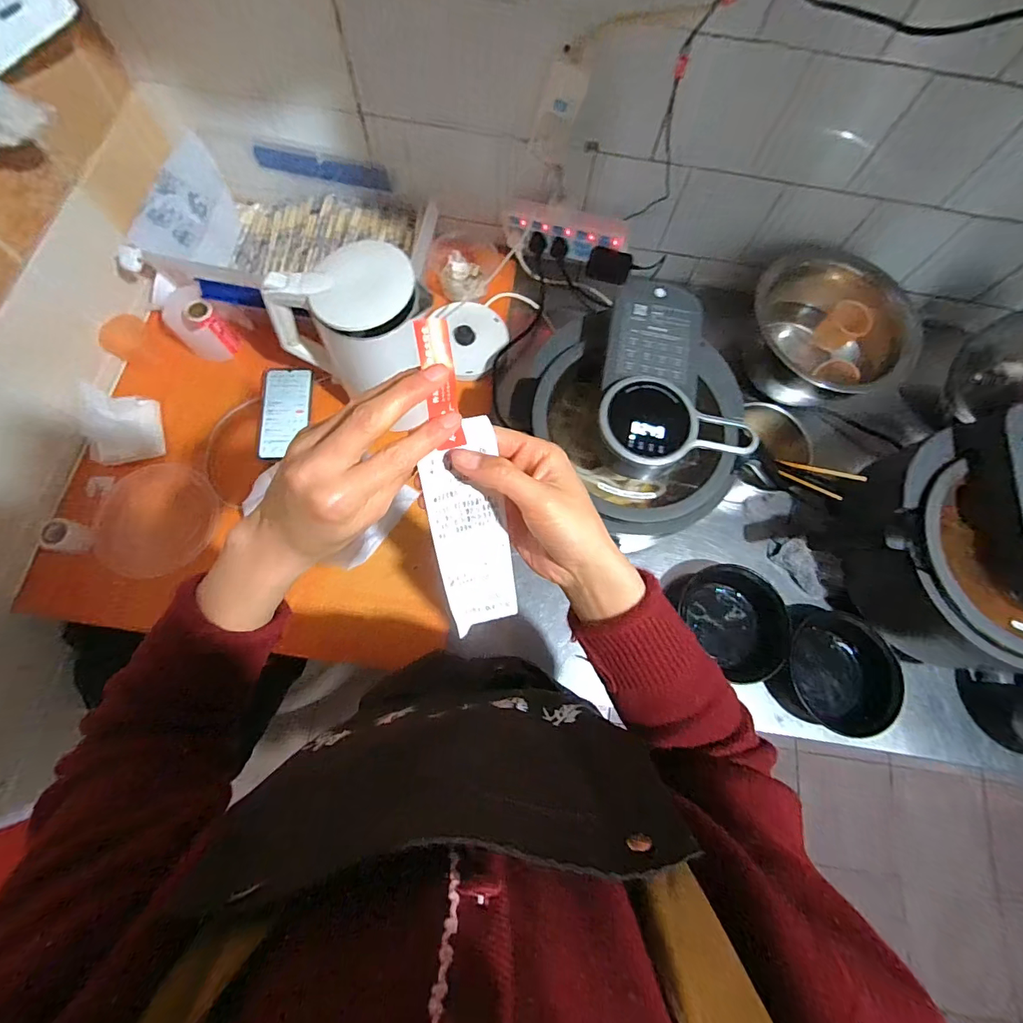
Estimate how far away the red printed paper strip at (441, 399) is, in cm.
27.2
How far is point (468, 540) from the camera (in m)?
0.303
